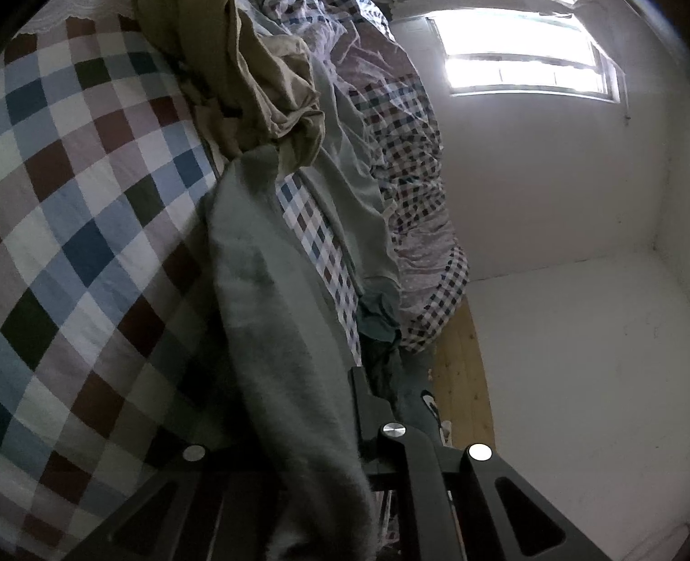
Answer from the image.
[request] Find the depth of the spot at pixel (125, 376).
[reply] 10.3 cm
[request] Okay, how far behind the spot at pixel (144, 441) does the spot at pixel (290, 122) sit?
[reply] 18.1 cm
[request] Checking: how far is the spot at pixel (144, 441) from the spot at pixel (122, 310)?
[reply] 7.0 cm
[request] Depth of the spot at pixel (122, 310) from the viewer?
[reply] 11.0 cm
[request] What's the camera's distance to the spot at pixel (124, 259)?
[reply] 11.5 cm
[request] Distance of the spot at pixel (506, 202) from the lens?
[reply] 134.9 cm
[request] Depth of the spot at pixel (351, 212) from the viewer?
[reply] 57.1 cm
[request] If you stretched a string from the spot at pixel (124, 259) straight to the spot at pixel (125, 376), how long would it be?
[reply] 6.1 cm
